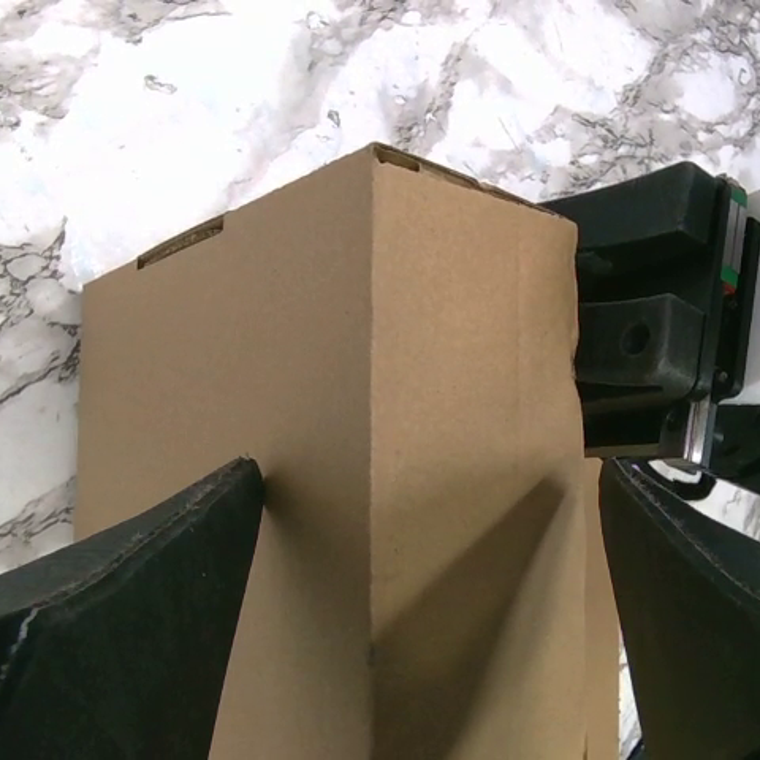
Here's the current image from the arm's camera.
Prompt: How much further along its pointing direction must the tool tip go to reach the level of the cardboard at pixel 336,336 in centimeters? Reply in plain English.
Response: Still 1.2cm.

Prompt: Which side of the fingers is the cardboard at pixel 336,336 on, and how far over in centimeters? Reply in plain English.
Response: Just about 1.7cm to the left.

